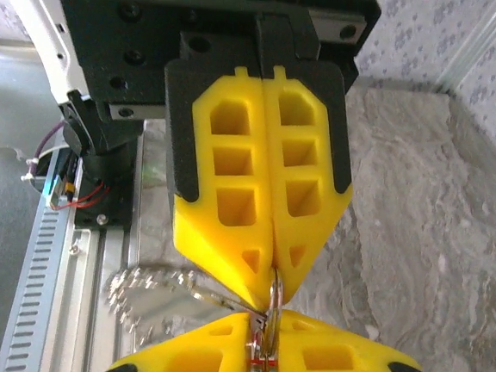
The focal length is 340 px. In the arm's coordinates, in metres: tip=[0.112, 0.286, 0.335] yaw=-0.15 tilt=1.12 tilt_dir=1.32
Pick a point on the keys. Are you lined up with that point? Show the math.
Keys: pixel (265, 360)
Spot straight below the gripper: (262, 327)
Error right in the picture ≈ 0.000 m
Error up in the picture ≈ -0.009 m
Picture right, in the arm's axes = (cos(yaw), sin(yaw)) = (cos(-0.15), sin(-0.15)) = (0.989, -0.149)
Picture up, in the arm's axes = (-sin(yaw), cos(yaw)) = (0.149, 0.989)
Move = error right × picture right + error up × picture up = 0.000 × (0.989, -0.149) + (-0.009) × (0.149, 0.989) = (-0.001, -0.009) m
Target = tip + move = (0.112, 0.286) + (-0.001, -0.009) = (0.111, 0.277) m
Distance to move = √((-0.001)² + (-0.009)²) = 0.009 m
Lined up (within 0.02 m)? 0.009 < 0.02, so yes
